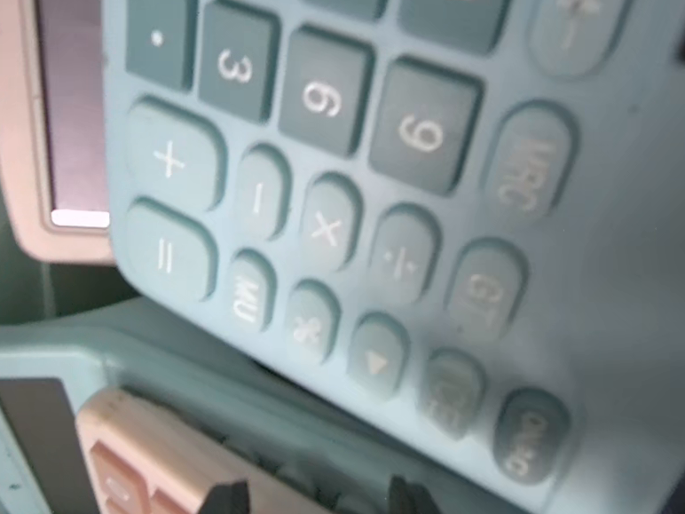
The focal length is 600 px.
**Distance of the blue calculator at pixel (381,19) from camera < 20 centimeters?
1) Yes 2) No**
1)

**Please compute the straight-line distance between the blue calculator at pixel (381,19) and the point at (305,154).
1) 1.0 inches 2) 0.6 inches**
1)

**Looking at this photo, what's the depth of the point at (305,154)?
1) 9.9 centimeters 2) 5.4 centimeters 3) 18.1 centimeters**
1)

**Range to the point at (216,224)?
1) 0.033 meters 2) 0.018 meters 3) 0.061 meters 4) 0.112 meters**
4)

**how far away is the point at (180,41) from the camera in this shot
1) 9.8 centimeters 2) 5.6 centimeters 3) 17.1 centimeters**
1)

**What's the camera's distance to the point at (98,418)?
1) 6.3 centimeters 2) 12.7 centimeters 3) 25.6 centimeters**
2)

